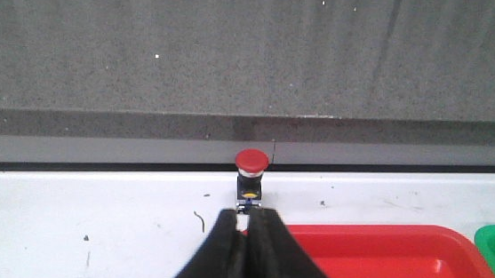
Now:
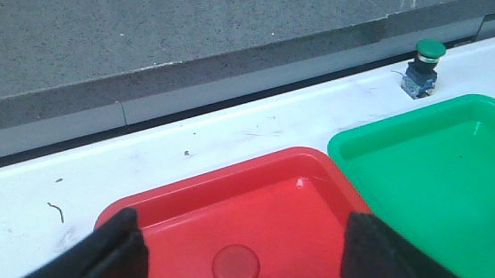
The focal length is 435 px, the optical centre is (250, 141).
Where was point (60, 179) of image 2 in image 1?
[208, 195]
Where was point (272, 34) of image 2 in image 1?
[434, 112]
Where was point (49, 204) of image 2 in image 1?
[195, 213]
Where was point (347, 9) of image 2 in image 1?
out of view
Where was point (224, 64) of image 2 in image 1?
[379, 129]
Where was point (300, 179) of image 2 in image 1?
[438, 261]
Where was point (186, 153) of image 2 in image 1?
[322, 202]
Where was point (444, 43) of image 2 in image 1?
out of view
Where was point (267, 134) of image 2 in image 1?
[407, 208]
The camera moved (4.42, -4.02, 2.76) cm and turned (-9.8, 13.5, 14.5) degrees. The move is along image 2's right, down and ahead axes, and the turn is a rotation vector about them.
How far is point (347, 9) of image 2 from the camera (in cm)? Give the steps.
In image 1: out of view, so can't triangulate
Estimated depth ≈ 61.3 cm
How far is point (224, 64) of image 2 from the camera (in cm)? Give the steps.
In image 1: (379, 129)
Lens distortion: small
Corrected for the turn = (379, 129) rotated by (9.8, -13.5, -14.5) degrees = (259, 37)
Shift in x = 259 - 224 = 35 px
Pixels from centre = 259 - 250 = 9 px
Depth = (focal length × move right - pixels from centre × move ahead) / shift = (435 × 4.42 - 9 × 2.76) / 35 = (1922.7 - 24.84) / 35 = 1897.86 / 35 = 54.2 cm
